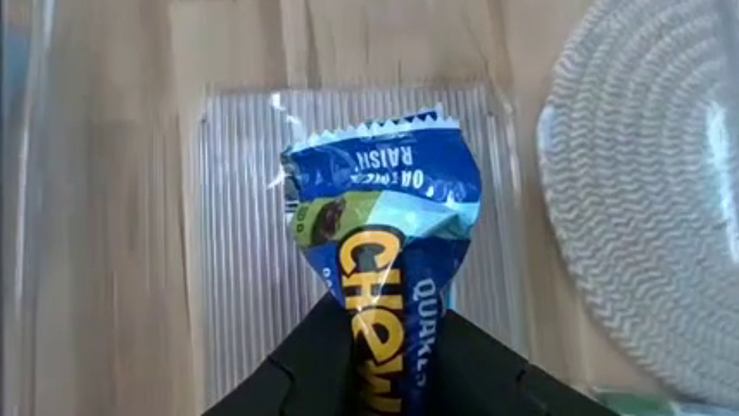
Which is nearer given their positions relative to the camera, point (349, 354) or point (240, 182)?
point (349, 354)

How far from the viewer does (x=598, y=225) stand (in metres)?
0.248

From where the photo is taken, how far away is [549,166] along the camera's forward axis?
0.250 metres

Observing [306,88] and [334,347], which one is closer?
[334,347]

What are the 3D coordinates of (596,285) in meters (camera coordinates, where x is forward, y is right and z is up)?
(0.241, 0.096, -0.033)

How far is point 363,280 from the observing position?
92 mm

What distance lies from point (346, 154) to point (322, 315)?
0.100ft

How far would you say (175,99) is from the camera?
9.04 inches

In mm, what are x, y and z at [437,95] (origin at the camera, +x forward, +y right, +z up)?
(250, 30, 49)

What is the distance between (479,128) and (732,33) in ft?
0.467

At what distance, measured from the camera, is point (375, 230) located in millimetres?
95

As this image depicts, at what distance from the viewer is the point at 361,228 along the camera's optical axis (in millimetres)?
96

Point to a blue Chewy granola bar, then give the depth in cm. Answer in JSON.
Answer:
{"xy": [384, 204], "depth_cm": 9.8}

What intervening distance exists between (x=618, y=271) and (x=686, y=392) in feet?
0.183

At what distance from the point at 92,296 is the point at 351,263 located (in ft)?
0.505

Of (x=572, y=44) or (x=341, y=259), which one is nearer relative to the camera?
(x=341, y=259)

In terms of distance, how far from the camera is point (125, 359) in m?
0.203

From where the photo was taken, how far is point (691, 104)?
270mm
